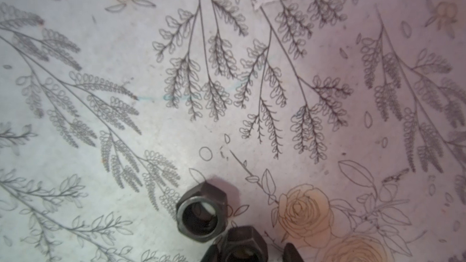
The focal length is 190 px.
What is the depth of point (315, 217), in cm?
9.5
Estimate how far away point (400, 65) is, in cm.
8.3
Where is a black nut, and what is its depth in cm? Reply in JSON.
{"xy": [244, 252], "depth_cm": 9.4}
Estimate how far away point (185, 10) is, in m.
0.08
